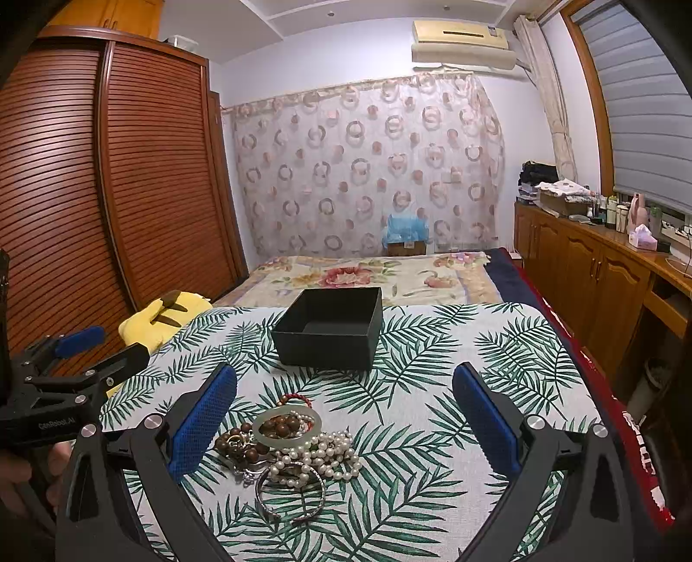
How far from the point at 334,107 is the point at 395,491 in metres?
2.344

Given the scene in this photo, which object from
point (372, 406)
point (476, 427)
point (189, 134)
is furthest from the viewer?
point (189, 134)

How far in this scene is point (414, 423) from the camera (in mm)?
240

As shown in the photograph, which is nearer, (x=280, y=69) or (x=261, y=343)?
(x=261, y=343)

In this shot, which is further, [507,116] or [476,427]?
[507,116]

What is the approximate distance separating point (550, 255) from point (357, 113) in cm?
179.7

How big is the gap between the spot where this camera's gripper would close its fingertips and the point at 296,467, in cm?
14.2

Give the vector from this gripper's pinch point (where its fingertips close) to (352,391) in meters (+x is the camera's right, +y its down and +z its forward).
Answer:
(0.008, 0.080, 0.166)

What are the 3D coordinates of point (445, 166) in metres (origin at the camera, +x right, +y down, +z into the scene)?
(0.808, -1.004, 1.857)

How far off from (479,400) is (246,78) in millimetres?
2791

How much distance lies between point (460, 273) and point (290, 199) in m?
1.595

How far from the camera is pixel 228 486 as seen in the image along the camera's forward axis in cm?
18.6

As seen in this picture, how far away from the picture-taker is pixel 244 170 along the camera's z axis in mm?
2130

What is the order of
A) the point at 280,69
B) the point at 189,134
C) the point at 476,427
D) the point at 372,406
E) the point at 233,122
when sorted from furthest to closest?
the point at 233,122, the point at 280,69, the point at 189,134, the point at 372,406, the point at 476,427

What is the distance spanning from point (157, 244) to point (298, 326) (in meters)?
0.898

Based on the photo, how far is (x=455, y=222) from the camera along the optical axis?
201.8cm

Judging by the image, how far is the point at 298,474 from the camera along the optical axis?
186mm

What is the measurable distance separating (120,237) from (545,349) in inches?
47.37

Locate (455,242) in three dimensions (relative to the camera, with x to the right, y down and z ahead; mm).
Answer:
(928, -415, 2081)

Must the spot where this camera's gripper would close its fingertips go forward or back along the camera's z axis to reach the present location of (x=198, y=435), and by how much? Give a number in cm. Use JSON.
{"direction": "back", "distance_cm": 5.6}

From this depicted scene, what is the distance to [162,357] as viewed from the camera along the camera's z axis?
39.5cm

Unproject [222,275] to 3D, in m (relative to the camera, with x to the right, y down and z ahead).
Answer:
(-0.678, -0.092, 1.376)

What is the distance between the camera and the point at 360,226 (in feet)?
7.255

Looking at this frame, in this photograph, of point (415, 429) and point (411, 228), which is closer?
point (415, 429)

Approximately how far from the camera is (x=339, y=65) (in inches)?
64.32

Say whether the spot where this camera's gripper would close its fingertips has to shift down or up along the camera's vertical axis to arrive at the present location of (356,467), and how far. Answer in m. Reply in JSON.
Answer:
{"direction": "down", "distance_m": 0.120}

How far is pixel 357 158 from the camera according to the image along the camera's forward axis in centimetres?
197.4
